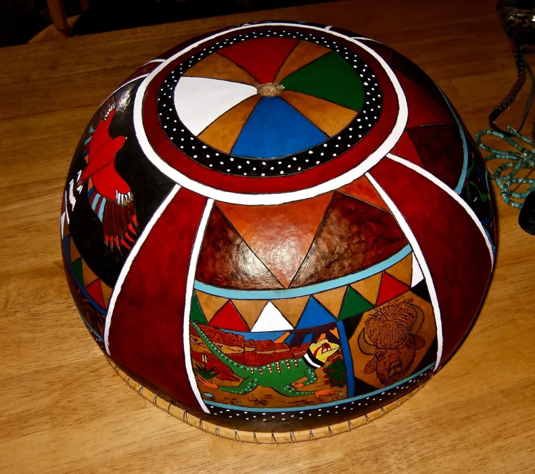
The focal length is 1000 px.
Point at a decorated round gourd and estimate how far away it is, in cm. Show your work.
Location: (276, 227)
Endpoints: (61, 233), (494, 221)
Span in the image = sqrt((494 - 61)^2 + (233 - 221)^2) = 433 px
Physical span: about 35.0 cm
Distance = focal length * physical span / span in the image = 1000 * 35.0 / 433 = 80.8 cm
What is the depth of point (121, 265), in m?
0.81
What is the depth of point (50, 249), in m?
1.10
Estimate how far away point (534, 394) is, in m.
0.96
